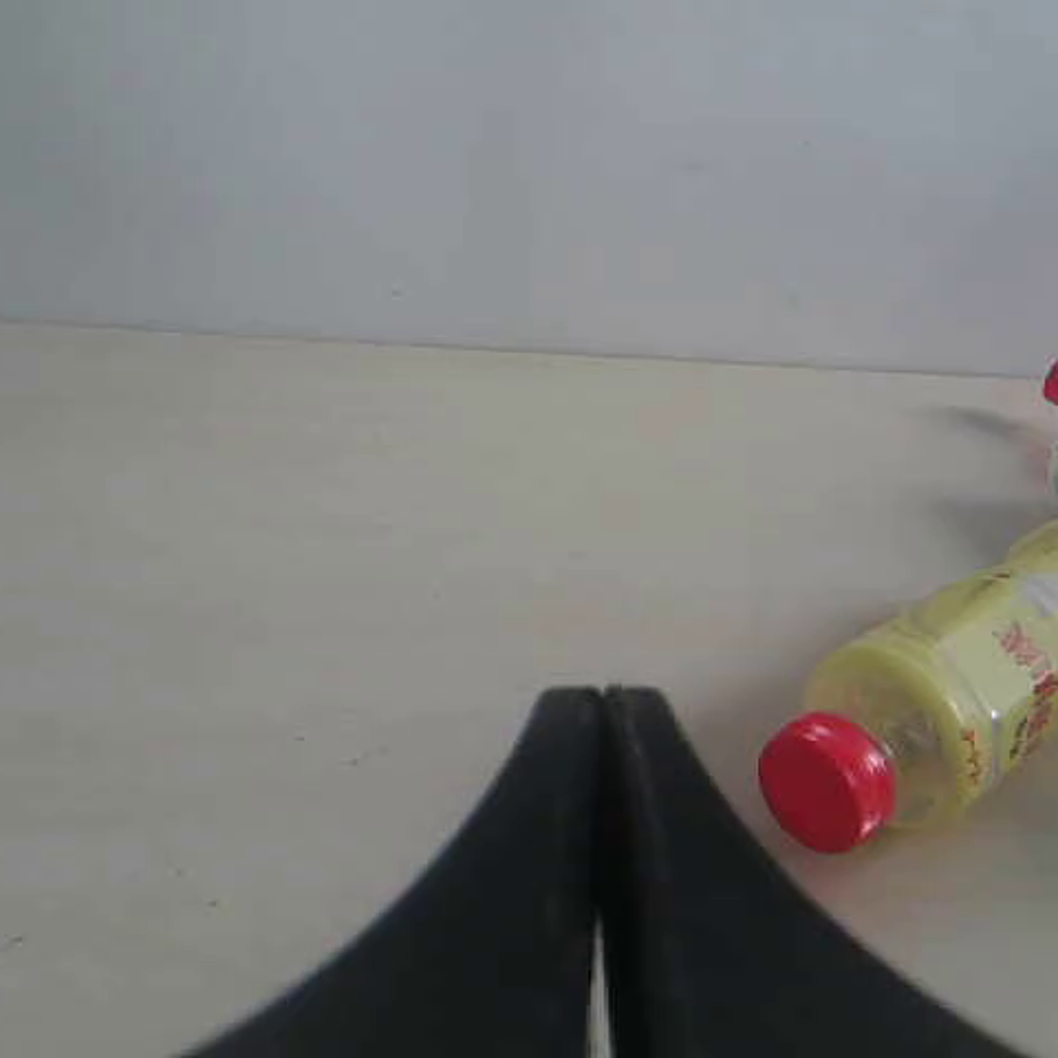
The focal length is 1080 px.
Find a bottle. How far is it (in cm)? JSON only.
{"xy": [944, 695], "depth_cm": 34.1}
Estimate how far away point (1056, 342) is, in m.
0.719
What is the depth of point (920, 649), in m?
0.350
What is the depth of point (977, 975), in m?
0.324
